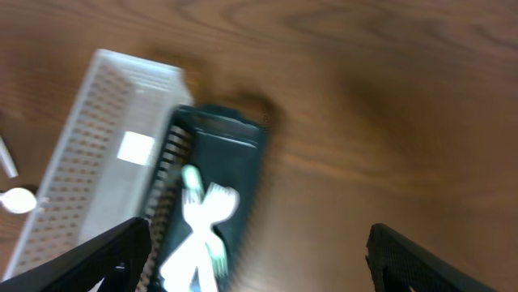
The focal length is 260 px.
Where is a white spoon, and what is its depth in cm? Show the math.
Location: (17, 199)
Edges: (14, 188), (22, 212)
Apparent size = sqrt((22 - 14)^2 + (212 - 188)^2) = 25 px
Physical size ≈ 4.0 cm
Distance = focal length * physical size / apparent size = 260 * 4.0 / 25 = 41.6 cm
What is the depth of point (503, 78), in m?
0.39
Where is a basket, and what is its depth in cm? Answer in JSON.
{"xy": [95, 178], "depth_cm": 39.6}
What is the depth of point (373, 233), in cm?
9.1
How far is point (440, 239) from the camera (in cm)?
36.2
